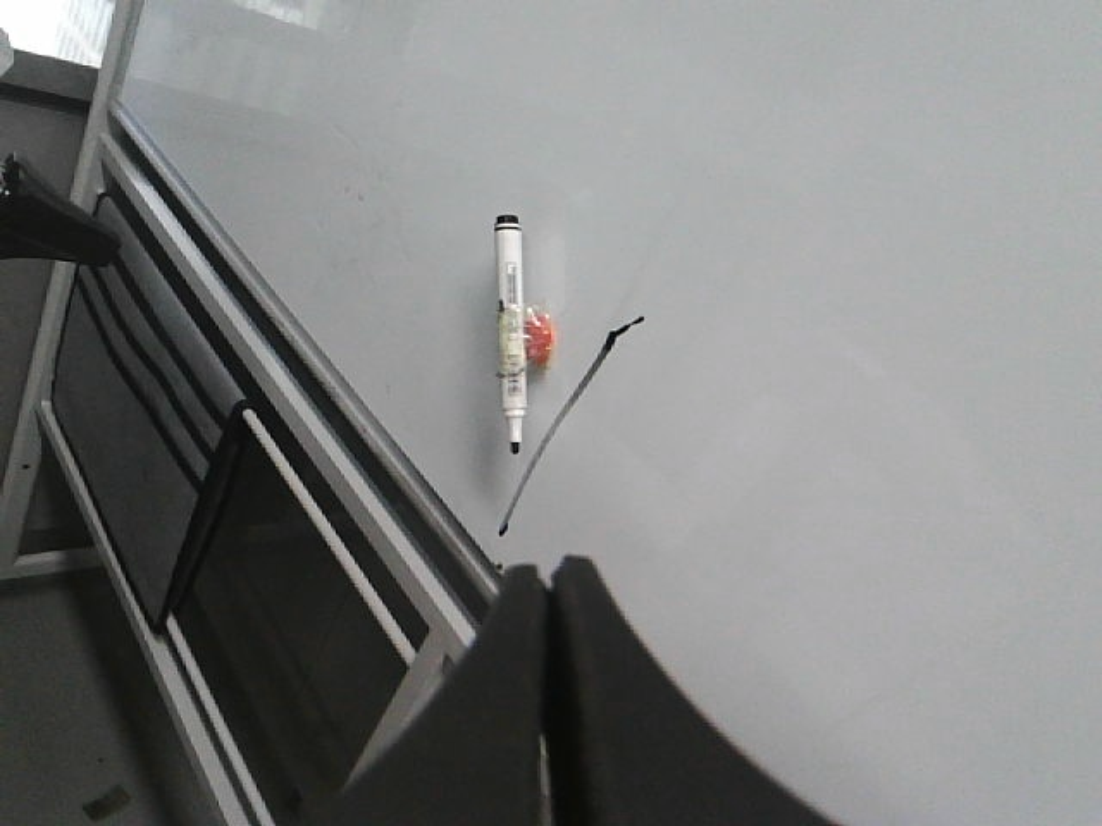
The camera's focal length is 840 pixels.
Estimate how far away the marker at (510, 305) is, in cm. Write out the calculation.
Real size: about 13.4 cm
Endpoints: (507, 215), (516, 452)
Size in the image = sqrt((516 - 507)^2 + (452 - 215)^2) = 237 px
Distance from the camera = focal length * real size / size in the image = 840 * 13.4 / 237 = 47.5 cm
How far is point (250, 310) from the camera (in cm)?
73.1
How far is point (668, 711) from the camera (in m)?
0.08
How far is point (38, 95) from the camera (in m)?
0.91
